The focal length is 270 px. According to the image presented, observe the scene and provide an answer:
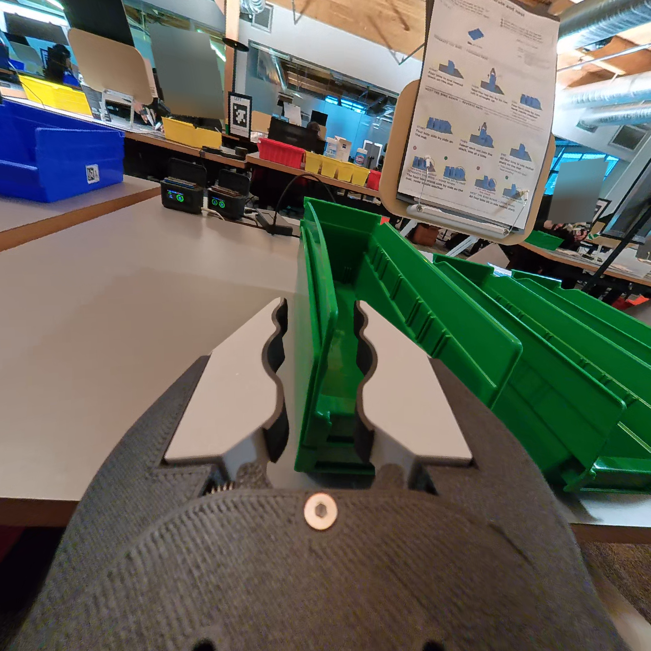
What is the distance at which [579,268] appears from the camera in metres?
2.338

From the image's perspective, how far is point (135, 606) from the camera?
0.040 metres

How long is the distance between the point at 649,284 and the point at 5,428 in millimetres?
3575

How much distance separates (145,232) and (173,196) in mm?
165

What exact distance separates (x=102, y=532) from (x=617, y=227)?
5.800 ft

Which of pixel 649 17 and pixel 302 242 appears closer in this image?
pixel 302 242

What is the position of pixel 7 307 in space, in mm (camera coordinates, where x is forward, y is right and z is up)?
(245, -285, 16)

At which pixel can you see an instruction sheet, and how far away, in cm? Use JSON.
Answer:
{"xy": [475, 116], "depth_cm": 51.2}

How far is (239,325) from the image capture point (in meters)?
0.308

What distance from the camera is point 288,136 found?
8.125 feet

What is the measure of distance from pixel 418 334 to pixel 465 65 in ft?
1.955

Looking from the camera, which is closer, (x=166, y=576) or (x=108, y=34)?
(x=166, y=576)

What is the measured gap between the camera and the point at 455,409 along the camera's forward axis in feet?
0.245

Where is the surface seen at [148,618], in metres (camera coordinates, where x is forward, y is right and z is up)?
(0.039, -0.025, -0.042)

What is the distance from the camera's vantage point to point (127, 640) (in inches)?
1.46

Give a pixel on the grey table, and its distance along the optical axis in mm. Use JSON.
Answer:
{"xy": [123, 334], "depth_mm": 253}

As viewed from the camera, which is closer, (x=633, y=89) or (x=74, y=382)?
(x=74, y=382)

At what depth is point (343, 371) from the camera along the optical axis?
254 mm

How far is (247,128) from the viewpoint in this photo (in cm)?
237.1
